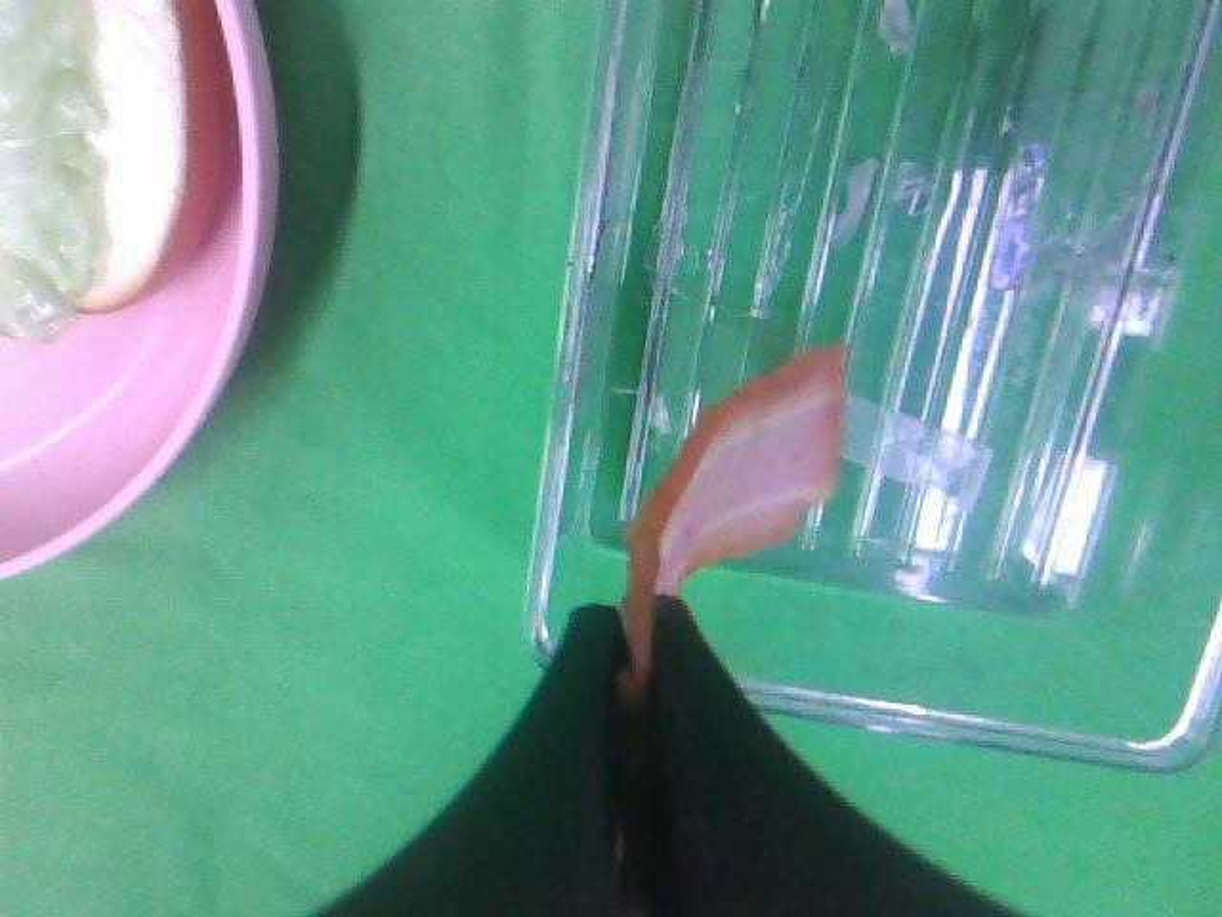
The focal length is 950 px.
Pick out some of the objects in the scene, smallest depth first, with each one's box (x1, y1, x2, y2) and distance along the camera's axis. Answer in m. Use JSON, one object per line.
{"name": "clear plastic tray", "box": [529, 0, 1222, 770], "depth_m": 0.205}
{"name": "pink bowl", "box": [0, 0, 279, 579], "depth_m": 0.221}

